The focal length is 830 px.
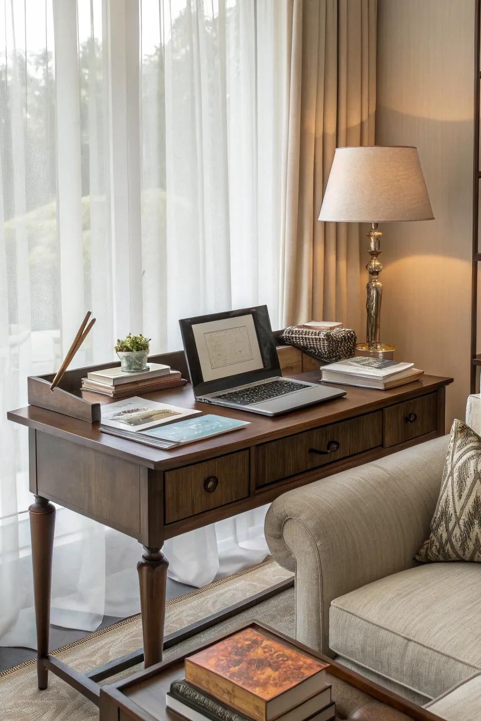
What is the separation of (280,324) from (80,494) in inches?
55.3

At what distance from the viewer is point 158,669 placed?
1346 mm

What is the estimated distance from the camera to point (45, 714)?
213 centimetres

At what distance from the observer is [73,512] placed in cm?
265

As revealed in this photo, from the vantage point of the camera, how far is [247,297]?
314cm

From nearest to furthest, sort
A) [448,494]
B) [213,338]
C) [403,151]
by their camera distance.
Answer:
1. [448,494]
2. [213,338]
3. [403,151]

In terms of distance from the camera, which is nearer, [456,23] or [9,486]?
[9,486]

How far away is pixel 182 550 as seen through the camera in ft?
9.41

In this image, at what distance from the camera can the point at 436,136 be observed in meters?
3.21

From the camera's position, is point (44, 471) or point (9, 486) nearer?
point (44, 471)

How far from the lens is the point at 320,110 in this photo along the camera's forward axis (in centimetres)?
312

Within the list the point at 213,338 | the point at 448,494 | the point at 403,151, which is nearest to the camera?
the point at 448,494

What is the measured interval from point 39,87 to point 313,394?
46.3 inches

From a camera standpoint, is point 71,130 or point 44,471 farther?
point 71,130

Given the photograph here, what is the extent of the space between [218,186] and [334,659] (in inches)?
66.4

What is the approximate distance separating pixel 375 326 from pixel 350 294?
25.0 inches

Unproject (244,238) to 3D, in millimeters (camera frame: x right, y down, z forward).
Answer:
(15, -455, 3092)

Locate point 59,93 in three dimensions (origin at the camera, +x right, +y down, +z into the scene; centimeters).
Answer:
(-53, -78, 243)

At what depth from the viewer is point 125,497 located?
183 centimetres

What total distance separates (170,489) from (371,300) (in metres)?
1.27

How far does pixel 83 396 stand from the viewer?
2194 mm

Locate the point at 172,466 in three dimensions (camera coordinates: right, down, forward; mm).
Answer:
(-143, 224, 1737)

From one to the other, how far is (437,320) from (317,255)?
564 millimetres
